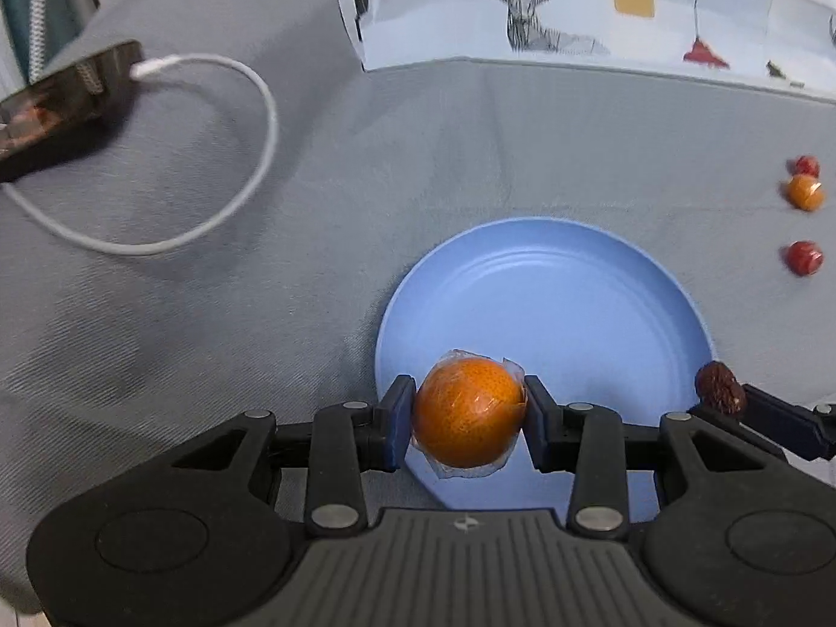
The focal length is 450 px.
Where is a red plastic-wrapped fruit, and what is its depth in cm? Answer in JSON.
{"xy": [803, 257], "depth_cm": 31.0}
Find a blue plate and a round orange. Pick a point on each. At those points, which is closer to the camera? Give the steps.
Blue plate: pixel (559, 297), depth ≈ 28.2 cm
Round orange: pixel (468, 409), depth ≈ 11.9 cm
Compare the depths: 11.9 < 28.2
Answer: round orange
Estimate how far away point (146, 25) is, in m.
0.177
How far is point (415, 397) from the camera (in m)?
0.130
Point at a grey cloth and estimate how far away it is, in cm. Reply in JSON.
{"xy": [122, 357], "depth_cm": 12.6}
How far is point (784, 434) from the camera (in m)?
0.145
